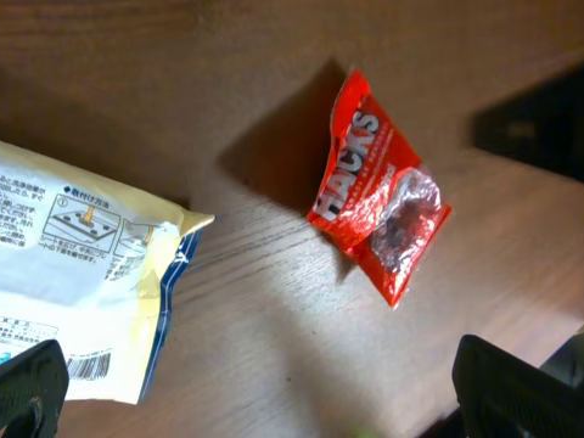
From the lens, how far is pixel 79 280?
0.191m

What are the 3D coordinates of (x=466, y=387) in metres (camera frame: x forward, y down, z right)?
(0.094, 0.039, 0.040)

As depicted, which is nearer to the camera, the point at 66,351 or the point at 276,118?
the point at 66,351

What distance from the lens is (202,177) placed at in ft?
0.809

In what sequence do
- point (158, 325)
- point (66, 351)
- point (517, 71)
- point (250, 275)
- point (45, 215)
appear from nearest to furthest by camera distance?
point (45, 215), point (66, 351), point (158, 325), point (250, 275), point (517, 71)

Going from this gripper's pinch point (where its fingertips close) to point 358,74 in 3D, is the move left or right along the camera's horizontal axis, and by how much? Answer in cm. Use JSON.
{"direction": "right", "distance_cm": 5.4}

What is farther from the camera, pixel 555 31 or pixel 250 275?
pixel 555 31

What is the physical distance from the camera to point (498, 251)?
1.586ft

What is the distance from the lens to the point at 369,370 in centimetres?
39.0

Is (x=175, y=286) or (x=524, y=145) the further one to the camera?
(x=175, y=286)

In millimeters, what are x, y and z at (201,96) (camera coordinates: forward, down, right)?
(235, -74, -55)

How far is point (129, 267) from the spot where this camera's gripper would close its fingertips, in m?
0.133

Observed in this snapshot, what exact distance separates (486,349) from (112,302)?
183mm

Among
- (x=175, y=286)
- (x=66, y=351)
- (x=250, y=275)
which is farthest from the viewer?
(x=250, y=275)

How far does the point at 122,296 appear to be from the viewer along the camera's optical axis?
208mm

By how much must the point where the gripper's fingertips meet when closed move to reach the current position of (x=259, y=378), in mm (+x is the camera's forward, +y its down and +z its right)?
(216, 93, -18)

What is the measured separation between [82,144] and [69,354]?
0.112 metres

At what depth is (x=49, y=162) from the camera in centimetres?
17.5

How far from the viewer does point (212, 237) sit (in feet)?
0.853

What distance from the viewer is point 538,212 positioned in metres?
0.520

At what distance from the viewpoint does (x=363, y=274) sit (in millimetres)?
354

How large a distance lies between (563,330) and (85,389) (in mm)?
712

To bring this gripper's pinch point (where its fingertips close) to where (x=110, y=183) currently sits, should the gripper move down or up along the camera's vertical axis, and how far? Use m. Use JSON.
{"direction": "up", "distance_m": 0.052}

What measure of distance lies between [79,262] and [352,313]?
9.46 inches

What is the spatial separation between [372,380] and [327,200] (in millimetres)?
223

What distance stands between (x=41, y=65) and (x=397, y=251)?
0.268 m

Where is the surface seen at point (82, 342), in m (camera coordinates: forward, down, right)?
(0.203, 0.066, -0.113)
